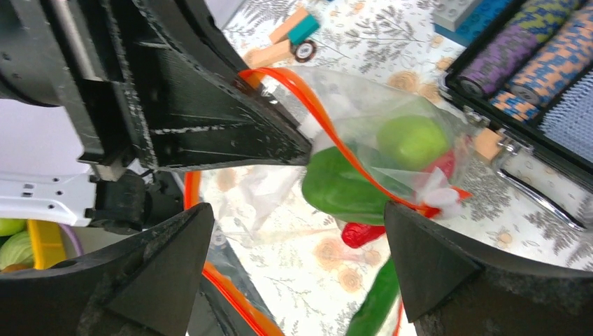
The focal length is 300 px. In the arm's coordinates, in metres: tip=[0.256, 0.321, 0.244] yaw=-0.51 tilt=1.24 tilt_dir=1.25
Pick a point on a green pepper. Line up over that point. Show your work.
Green pepper: pixel (340, 192)
Spot straight below the gripper: (400, 243)
Gap right in the picture ~ -0.017 m
Gap up in the picture ~ 0.032 m
Picture right, in the arm's axes = (cos(yaw), sin(yaw)) = (cos(-0.51), sin(-0.51)) = (0.873, -0.488)
Picture up, in the arm's axes = (-sin(yaw), cos(yaw)) = (0.488, 0.873)
Move = gap right * picture right + gap up * picture up = -0.017 * (0.873, -0.488) + 0.032 * (0.488, 0.873) = (0.001, 0.036) m
Target = tip + move = (0.256, 0.321) + (0.001, 0.036) = (0.257, 0.357) m
Distance to move = sqrt(0.001**2 + 0.036**2) = 0.036 m
Lined up to begin with (within 0.02 m)? 0.036 >= 0.02, so no
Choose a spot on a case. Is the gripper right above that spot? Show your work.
Case: pixel (517, 138)
Spot straight below the gripper: (400, 243)
Gap right in the picture ~ 0.125 m
Gap up in the picture ~ 0.090 m
Picture right, in the arm's axes = (cos(yaw), sin(yaw)) = (cos(-0.51), sin(-0.51)) = (0.873, -0.488)
Picture up, in the arm's axes = (-sin(yaw), cos(yaw)) = (0.488, 0.873)
Move = gap right * picture right + gap up * picture up = 0.125 * (0.873, -0.488) + 0.090 * (0.488, 0.873) = (0.153, 0.018) m
Target = tip + move = (0.256, 0.321) + (0.153, 0.018) = (0.409, 0.339) m
Distance to move = sqrt(0.153**2 + 0.018**2) = 0.154 m
Lined up (within 0.02 m)? 0.154 >= 0.02, so no
